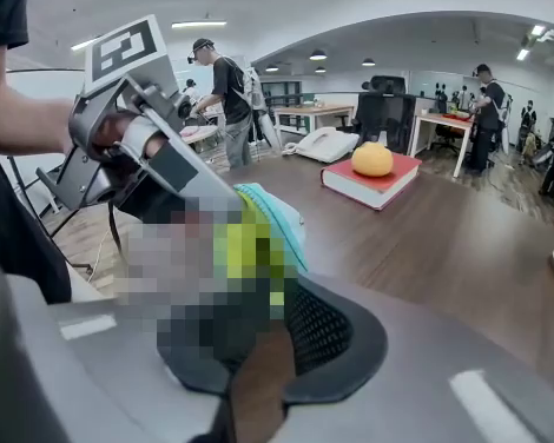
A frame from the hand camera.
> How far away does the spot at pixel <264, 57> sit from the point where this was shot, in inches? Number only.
138.8
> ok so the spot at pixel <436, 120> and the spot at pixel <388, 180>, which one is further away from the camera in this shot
spot at pixel <436, 120>
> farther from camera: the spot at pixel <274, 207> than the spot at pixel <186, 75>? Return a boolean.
False
